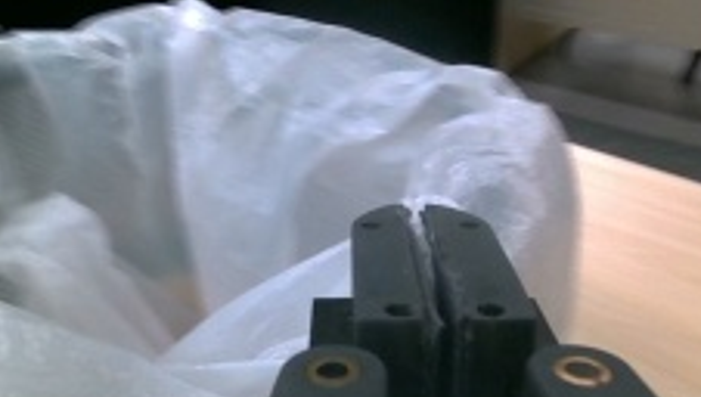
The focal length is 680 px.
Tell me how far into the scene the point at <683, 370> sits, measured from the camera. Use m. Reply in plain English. The camera sees the point at <683, 370> at a depth of 0.41m.
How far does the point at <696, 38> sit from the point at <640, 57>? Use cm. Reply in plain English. The straight-line distance between the point at <640, 57> and the point at <696, 38> is 49cm.
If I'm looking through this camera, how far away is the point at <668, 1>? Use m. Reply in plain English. The range from the camera to the point at <668, 1> is 1.67m.
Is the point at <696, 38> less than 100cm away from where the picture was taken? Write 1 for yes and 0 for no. 0
